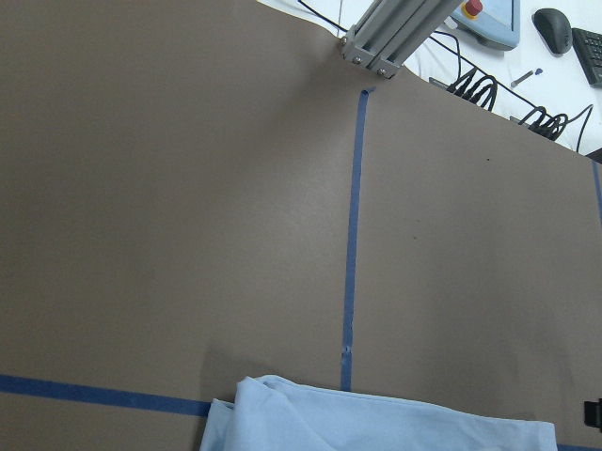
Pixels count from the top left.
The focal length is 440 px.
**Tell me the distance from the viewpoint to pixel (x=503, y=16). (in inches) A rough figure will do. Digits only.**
32

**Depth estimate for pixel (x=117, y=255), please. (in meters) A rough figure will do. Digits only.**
0.33

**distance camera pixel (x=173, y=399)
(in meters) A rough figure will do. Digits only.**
0.31

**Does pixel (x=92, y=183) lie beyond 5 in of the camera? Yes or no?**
Yes

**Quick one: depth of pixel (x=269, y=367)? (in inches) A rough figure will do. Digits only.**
14

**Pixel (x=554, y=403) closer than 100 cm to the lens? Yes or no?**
Yes

